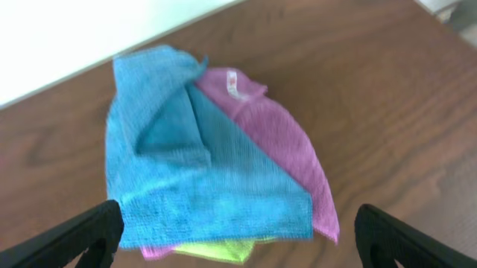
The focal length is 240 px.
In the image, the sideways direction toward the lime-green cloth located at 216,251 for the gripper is left.
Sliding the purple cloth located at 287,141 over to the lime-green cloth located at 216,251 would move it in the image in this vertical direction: down.
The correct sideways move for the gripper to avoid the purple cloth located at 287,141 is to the left.
